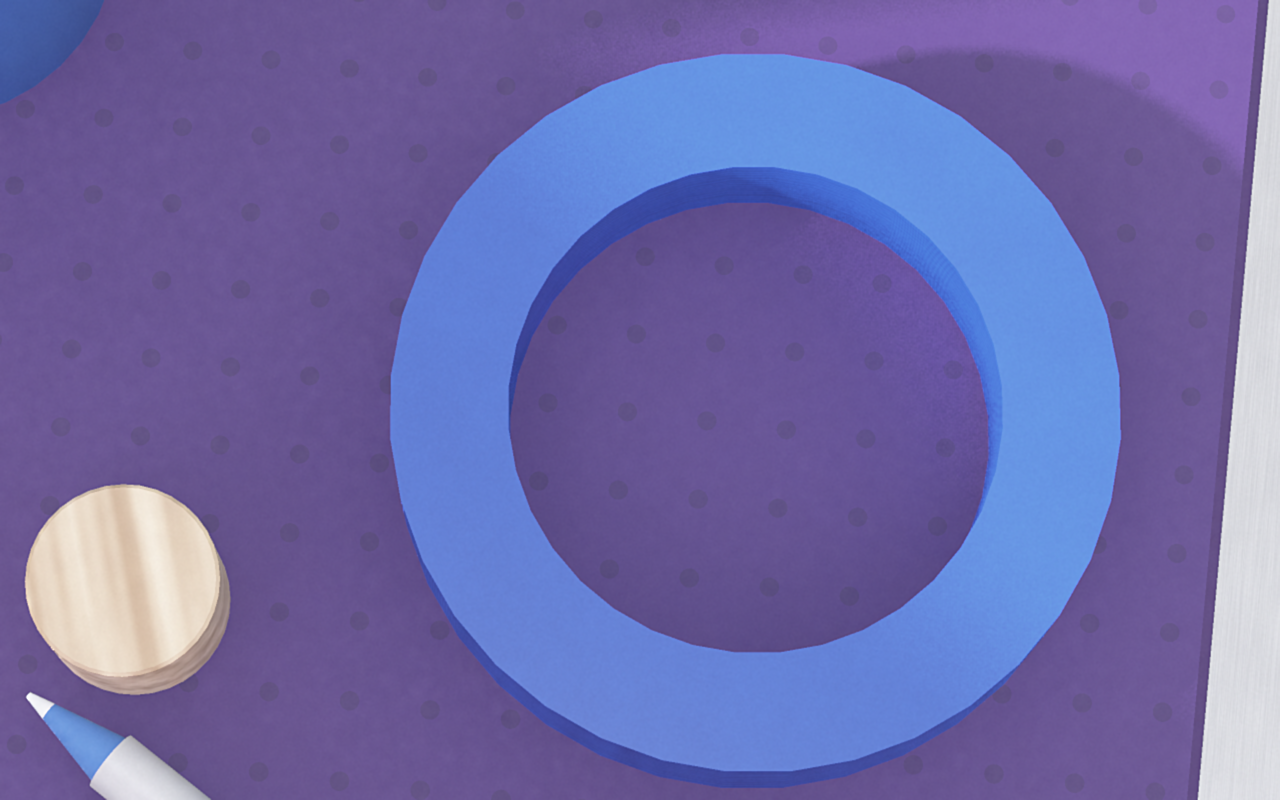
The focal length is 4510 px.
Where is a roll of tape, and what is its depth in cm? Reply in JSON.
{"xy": [858, 180], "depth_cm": 69.8}
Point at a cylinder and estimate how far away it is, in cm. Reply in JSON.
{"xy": [128, 589], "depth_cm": 68.6}
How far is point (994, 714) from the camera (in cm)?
70.7
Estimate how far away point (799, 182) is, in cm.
70.5
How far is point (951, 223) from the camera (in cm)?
69.7
